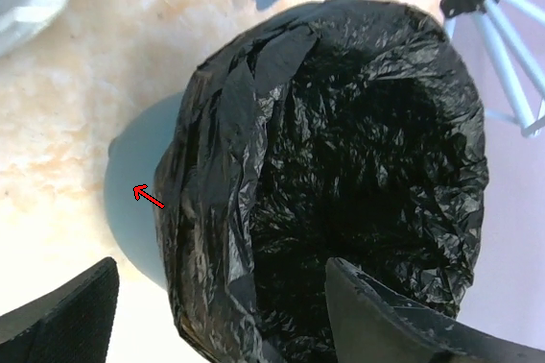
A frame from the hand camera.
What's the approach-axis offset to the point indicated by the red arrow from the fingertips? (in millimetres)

235mm

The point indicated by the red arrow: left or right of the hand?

left

